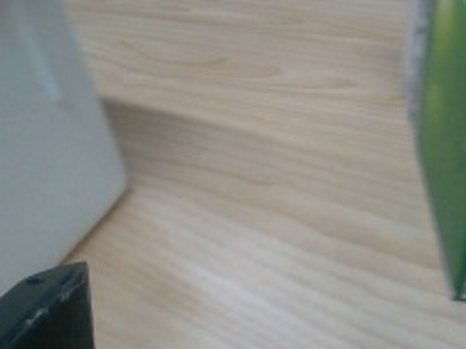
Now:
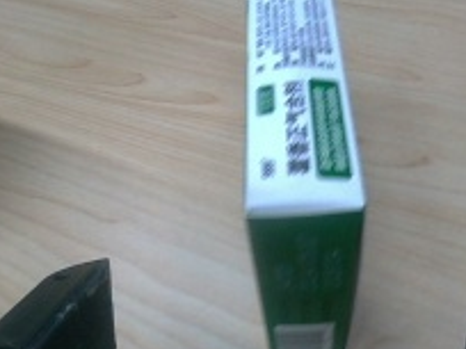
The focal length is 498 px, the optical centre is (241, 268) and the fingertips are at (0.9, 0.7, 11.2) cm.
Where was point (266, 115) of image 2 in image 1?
out of view
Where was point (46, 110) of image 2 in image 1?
[188, 98]
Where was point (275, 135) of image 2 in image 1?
out of view
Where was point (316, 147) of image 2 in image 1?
out of view
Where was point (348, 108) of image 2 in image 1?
out of view
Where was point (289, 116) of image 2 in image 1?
out of view
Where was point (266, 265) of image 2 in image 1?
out of view
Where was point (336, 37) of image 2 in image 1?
out of view
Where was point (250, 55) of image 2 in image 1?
out of view
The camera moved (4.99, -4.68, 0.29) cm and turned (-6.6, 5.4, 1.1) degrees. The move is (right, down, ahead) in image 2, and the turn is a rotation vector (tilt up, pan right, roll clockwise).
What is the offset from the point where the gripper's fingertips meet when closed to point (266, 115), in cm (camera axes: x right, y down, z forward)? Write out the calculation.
In image 1: out of view, so can't triangulate
Depth ≈ 12.9 cm
Right of the camera = (x − centre x) × depth ÷ focal length = (266 − 241) × 12.9 ÷ 498 = 0.6 cm
Down from the camera = (y − centre y) × depth ÷ focal length = (115 − 268) × 12.9 ÷ 498 = -4.0 cm
From the fingertips = (right, down, depth) − fingertips = (0.6, -4.0, 12.9) − (0.9, 0.7, 11.2) = (-0.3, -4.7, 1.7) cm
Between the fingers? no
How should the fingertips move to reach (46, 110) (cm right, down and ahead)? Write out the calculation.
In image 1: (188, 98)
Lens distortion: small
Without the rotation = (188, 98) rotated by (6.6, -5.4, -1.1) degrees = (132, 29)
Parallax in x = 132 − 46 = 86 px
Pixels from centre = 132 − 241 = -109 px
Depth = (focal length × move right − pixels from centre × move ahead) ÷ parallax = (498 × 4.99 − (-109) × 0.29) ÷ 86 = (2485.02 − (-31.61)) ÷ 86 = 2516.63 ÷ 86 = 29.3 cm
Right of the camera = (x − centre x) × depth ÷ focal length = (46 − 241) × 29.3 ÷ 498 = -11.5 cm
Down from the camera = (y − centre y) × depth ÷ focal length = (110 − 268) × 29.3 ÷ 498 = -9.3 cm
From the fingertips = (right, down, depth) − fingertips = (-11.5, -9.3, 29.3) − (0.9, 0.7, 11.2) = (-12.4, -10.0, 18.1) cm
Between the fingers? no
